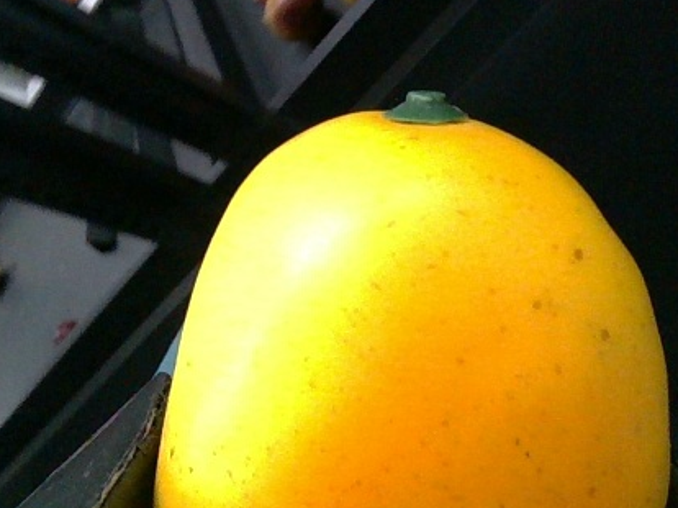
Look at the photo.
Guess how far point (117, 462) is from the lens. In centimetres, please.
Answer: 7.4
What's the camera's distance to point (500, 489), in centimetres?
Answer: 6.4
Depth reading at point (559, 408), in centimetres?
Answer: 6.4
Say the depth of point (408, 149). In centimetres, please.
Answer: 7.1
